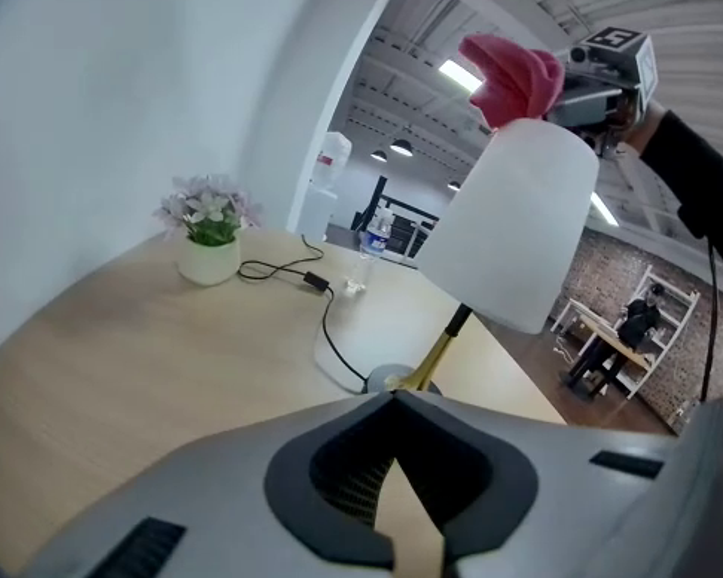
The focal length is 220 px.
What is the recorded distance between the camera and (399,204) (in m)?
3.511

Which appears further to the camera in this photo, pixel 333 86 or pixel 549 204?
pixel 333 86

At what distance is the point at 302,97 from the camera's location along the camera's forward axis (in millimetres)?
847

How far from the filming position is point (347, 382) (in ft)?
1.081

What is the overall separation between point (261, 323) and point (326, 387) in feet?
0.536

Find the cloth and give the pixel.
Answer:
[515,79]

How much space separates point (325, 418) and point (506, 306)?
0.157 m

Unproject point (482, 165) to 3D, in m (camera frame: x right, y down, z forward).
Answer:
(0.109, -0.114, 0.171)

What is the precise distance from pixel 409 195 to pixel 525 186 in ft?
18.199

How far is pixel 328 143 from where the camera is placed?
1.564 meters

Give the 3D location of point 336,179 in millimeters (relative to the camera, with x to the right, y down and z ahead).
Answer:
(-220, -919, 1764)

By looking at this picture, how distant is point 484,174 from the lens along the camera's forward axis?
0.166m

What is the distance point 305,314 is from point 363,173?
211.69 inches

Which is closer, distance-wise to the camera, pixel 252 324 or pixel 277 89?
pixel 252 324

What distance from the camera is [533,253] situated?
0.484 ft

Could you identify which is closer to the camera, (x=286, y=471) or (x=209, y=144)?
(x=286, y=471)

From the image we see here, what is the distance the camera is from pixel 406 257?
376.6 cm

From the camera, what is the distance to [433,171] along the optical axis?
4942mm
